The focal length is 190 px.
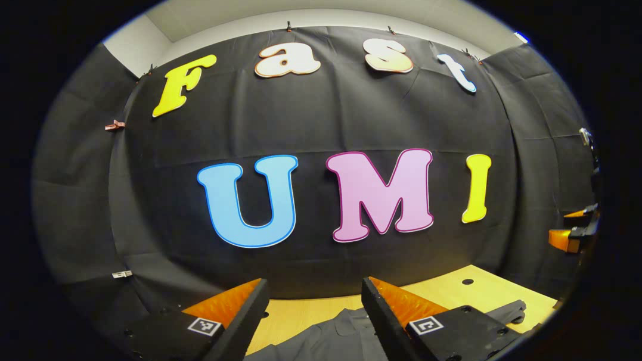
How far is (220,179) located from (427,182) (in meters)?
0.66

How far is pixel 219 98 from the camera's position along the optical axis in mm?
545

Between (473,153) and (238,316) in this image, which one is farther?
(473,153)

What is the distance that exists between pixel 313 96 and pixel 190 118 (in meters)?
0.44

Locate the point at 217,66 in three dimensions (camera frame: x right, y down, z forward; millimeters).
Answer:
(-405, -538, 554)

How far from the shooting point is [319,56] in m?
0.58

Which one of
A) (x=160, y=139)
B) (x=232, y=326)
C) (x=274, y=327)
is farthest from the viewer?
(x=160, y=139)

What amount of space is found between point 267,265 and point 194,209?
1.094 feet

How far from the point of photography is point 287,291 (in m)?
0.61

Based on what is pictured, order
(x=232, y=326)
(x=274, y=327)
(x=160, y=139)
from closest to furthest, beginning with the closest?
(x=232, y=326)
(x=274, y=327)
(x=160, y=139)

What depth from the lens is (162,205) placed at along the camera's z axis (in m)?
0.52

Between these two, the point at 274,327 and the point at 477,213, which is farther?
the point at 477,213

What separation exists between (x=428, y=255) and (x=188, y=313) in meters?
0.75

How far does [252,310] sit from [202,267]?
68.5 centimetres

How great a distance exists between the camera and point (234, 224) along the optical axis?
0.54 m

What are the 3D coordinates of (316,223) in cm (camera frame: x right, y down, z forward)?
(-1.4, 14.8, 56.1)

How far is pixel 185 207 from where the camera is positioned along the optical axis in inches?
20.88

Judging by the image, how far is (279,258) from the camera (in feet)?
1.86

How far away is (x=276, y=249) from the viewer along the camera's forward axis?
56.2 centimetres

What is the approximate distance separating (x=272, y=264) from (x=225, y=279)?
9.19 inches

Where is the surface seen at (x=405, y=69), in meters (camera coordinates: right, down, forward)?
(0.316, -0.481, 0.552)

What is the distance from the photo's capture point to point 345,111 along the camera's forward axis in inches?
22.14
